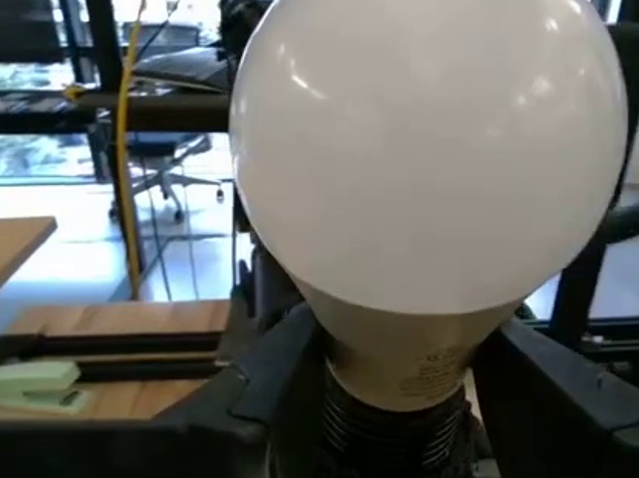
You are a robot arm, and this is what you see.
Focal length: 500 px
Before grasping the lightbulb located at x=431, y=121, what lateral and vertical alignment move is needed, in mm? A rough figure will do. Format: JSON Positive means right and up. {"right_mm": 2, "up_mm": 48}
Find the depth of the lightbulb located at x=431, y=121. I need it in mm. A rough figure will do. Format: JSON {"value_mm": 64}
